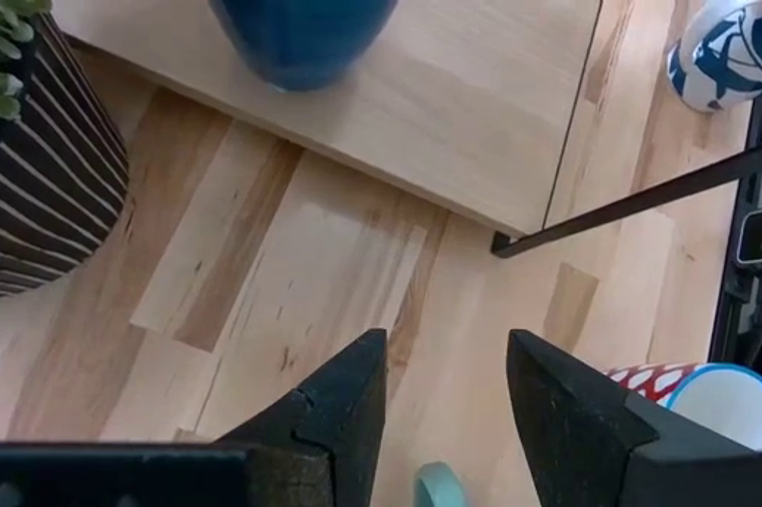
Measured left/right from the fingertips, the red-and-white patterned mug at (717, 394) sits 13.4 cm to the right.
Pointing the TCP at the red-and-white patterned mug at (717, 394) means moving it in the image down.
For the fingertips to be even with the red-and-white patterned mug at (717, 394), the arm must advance 9.3 cm.
